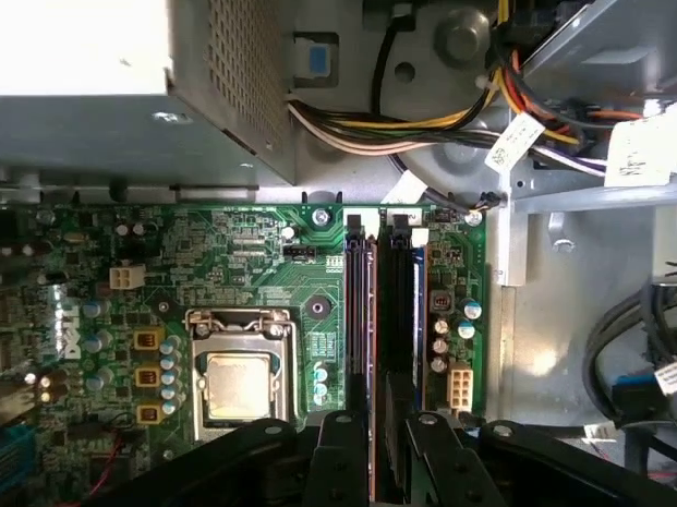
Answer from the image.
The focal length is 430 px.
Estimate the camera's range to the perforated grey power-supply box @ (125, 88).
6.2 cm
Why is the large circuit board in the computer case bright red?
The large circuit board is not red; it is green.
Tell me which of pixel (96, 76) and pixel (627, 445) is more distant from the lens.
Pixel (627, 445)
Length of the straight line joining the perforated grey power-supply box @ (125, 88) and the stick @ (418, 332)?
15.2 cm
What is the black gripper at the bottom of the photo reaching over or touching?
The memory module area
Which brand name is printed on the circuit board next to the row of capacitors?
DELL
